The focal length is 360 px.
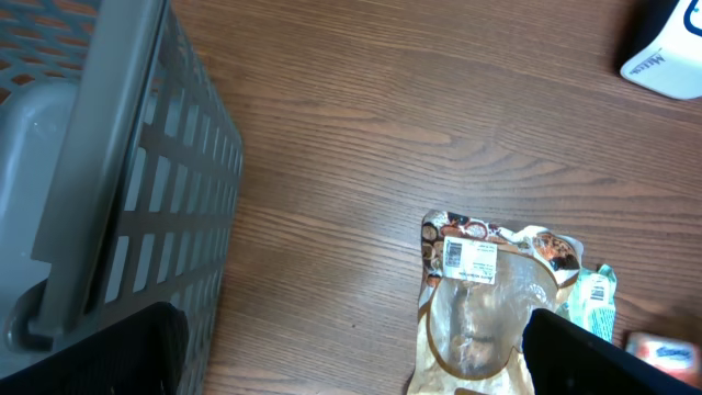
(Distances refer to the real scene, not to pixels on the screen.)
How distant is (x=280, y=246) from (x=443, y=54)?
0.274 metres

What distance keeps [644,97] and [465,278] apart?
29.2 centimetres

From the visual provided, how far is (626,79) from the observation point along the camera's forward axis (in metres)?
0.393

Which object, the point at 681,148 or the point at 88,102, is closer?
the point at 88,102

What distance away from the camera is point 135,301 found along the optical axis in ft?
0.484

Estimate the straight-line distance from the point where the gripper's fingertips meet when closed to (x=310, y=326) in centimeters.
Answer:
29.1

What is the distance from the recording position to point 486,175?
381 mm

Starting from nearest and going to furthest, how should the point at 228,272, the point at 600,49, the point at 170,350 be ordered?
1. the point at 170,350
2. the point at 228,272
3. the point at 600,49

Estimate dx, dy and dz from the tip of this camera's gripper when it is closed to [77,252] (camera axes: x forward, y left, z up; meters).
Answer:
(0.007, 0.079, 0.018)

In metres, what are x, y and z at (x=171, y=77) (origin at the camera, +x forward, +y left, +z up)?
(0.154, 0.079, 0.053)

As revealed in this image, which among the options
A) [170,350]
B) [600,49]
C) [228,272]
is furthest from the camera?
[600,49]

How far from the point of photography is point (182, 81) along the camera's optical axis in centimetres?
16.8

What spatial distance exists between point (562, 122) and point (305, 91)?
28.3 cm

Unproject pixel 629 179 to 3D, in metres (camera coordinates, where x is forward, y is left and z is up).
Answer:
(0.384, -0.301, 0.021)

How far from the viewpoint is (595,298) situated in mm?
351

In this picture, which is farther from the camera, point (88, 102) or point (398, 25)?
point (398, 25)

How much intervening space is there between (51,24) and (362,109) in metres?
0.265

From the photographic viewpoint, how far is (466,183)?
0.380 meters

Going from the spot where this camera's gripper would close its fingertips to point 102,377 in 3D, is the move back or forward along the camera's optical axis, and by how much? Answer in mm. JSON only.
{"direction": "back", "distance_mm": 27}

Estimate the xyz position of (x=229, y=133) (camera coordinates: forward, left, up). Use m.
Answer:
(0.287, 0.099, 0.053)

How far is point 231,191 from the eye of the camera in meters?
0.326

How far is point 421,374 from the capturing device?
359 mm

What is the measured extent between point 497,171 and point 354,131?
0.159 m

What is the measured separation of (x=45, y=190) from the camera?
1.138 ft

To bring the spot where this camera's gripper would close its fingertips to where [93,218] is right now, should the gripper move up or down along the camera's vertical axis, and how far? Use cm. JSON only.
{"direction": "up", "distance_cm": 2.8}

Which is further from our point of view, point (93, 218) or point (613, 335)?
point (613, 335)

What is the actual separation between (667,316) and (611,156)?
178 millimetres
